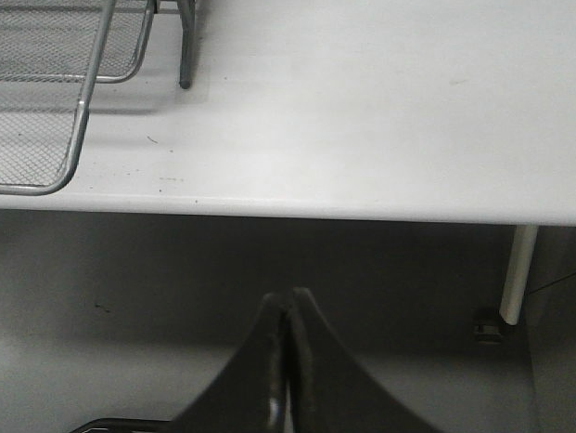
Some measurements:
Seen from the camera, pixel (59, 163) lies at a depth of 393 millimeters.
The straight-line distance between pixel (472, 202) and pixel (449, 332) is 733 millimeters.
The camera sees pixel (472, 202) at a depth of 368 millimeters.
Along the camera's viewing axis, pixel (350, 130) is 395 millimeters out.
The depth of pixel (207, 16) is 443 millimeters.
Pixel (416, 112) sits 399 millimeters from the camera.
